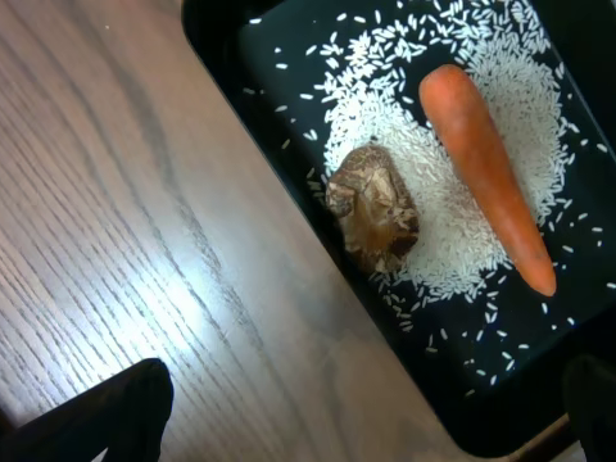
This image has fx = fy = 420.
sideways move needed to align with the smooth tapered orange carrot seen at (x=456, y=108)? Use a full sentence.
The TCP must translate sideways to align with the smooth tapered orange carrot, by 0.044 meters to the right.
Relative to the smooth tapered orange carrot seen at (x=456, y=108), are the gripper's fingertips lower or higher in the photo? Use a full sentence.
The gripper's fingertips are lower in the photo.
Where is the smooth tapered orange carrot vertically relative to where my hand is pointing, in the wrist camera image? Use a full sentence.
In the wrist view, the vertical jog that puts the tool tip in line with the smooth tapered orange carrot is 0.035 meters up.
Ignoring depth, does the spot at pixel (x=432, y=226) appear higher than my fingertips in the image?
Yes.
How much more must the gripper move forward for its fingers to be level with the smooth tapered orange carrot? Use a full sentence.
Projected onto the approach axis, the distance from the fingertips to the smooth tapered orange carrot comes to 0.145 meters.
